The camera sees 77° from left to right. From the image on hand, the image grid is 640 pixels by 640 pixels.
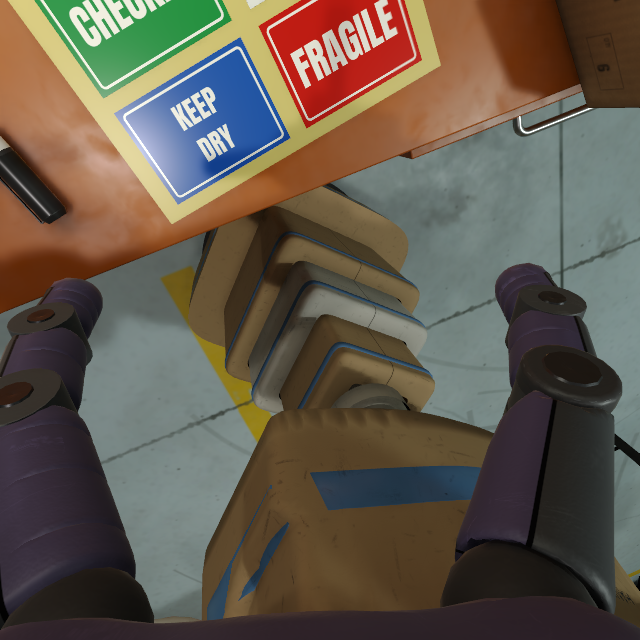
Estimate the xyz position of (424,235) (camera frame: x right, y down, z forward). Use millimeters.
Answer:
(346, -280, 1323)

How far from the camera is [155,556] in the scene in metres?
1.732

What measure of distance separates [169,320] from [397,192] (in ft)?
2.676

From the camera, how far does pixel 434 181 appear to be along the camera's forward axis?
1.246 m

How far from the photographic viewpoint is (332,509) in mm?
303

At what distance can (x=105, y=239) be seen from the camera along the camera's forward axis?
30.9 cm

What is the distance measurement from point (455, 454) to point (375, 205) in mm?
985

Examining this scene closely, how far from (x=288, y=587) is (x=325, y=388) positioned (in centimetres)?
31.3

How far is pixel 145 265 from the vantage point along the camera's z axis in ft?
3.823

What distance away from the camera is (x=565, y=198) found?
137.9 centimetres

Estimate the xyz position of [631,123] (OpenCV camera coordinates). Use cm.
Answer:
(101.8, -64.2, 130.7)

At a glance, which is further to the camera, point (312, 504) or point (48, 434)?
point (312, 504)

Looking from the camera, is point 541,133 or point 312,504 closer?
point 312,504

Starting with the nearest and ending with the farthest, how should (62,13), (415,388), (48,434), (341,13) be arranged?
(48,434) → (62,13) → (341,13) → (415,388)

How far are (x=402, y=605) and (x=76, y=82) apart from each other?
39.8 centimetres

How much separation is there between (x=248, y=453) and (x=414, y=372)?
1156 millimetres

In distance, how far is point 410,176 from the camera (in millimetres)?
1222

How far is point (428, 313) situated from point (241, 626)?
1.486 meters

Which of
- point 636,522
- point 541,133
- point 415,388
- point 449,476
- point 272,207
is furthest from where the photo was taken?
point 636,522

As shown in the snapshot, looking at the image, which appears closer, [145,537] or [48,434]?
[48,434]

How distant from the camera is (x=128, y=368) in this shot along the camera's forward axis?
1.301 meters

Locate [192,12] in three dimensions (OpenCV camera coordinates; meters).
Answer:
(-0.082, -0.198, 0.257)

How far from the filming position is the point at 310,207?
0.997m
